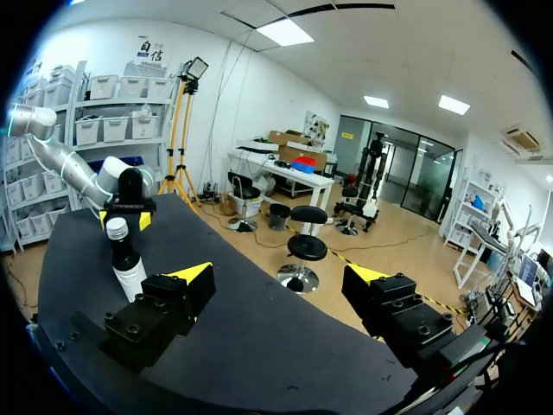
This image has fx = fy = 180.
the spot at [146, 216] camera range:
1 foot
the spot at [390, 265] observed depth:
6 feet
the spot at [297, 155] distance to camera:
10 feet
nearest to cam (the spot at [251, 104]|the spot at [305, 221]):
the spot at [305, 221]
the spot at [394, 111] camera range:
11 feet
